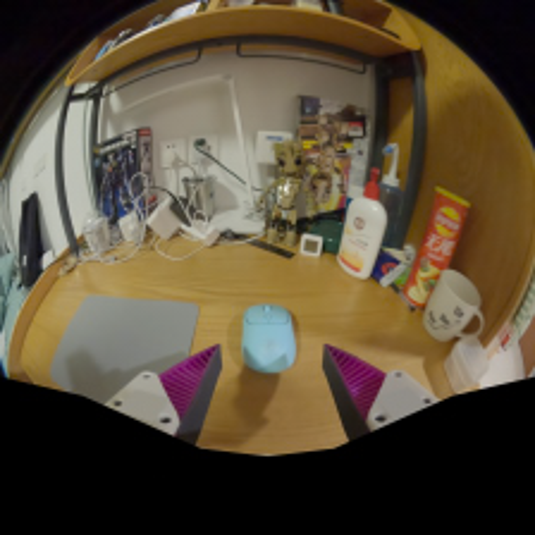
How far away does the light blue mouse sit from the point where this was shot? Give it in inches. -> 8.9 in
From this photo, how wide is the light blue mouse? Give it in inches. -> 2.3 in
